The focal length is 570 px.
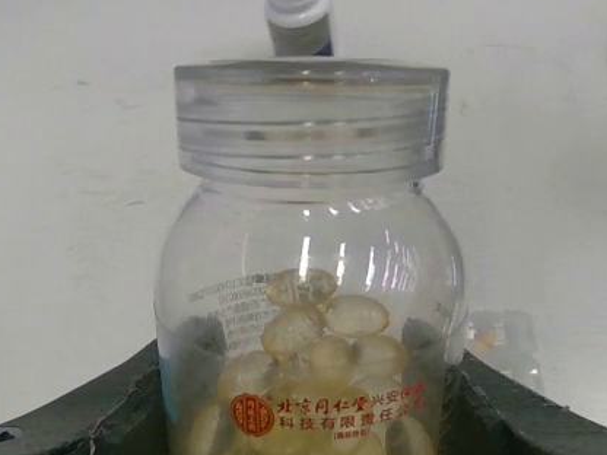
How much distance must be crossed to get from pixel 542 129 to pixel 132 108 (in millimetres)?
331

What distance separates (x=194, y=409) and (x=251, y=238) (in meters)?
0.03

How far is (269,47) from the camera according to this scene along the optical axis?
50.8 cm

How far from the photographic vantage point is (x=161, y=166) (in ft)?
1.50

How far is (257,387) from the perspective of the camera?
76mm

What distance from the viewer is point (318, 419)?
76mm

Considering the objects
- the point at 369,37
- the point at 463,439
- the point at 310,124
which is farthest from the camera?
the point at 369,37

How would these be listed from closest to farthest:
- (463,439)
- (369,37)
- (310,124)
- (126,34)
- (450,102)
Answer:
(310,124) → (463,439) → (450,102) → (369,37) → (126,34)

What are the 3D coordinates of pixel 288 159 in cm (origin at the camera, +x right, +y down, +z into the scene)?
(-0.2, -0.8, 7.1)

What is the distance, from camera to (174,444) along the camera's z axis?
93mm

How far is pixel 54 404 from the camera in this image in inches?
3.49

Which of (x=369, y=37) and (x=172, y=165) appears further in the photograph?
(x=369, y=37)

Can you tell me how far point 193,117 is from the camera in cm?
7.5

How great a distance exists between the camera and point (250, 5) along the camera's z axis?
1.774 ft

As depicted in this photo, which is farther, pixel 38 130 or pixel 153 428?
pixel 38 130

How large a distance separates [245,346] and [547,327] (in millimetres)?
317

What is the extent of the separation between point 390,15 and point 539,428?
0.48 meters

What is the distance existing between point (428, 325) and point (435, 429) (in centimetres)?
1.8

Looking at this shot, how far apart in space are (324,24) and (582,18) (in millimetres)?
218

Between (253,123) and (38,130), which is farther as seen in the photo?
(38,130)

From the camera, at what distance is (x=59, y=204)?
0.45 m

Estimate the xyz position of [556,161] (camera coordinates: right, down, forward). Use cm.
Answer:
(18.0, -4.7, 40.7)

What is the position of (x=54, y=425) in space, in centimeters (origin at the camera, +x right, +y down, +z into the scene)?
(-3.4, 2.7, 7.7)
